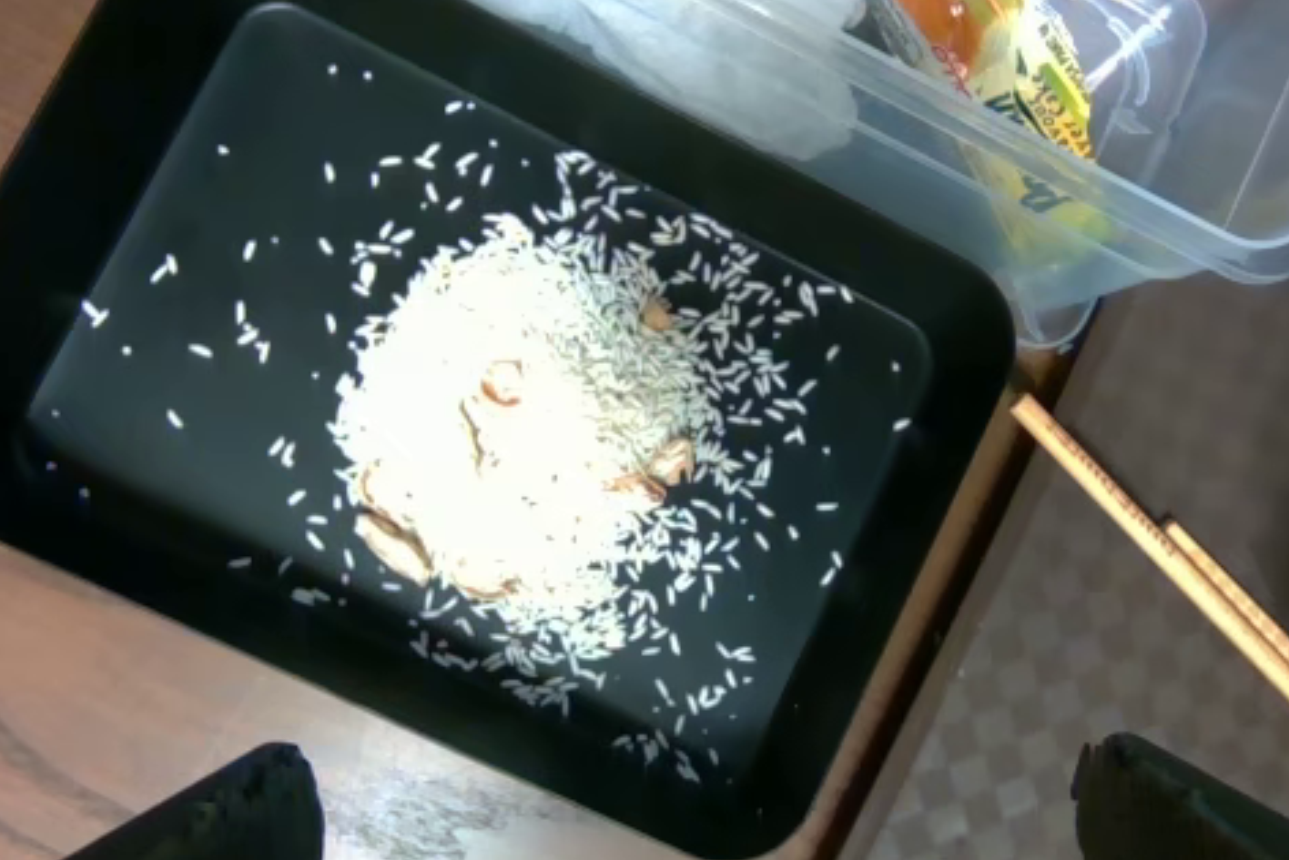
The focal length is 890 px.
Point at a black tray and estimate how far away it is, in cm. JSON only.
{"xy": [25, 443], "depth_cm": 26.6}
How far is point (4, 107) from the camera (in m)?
0.270
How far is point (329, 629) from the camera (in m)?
0.270
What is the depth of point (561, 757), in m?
0.273
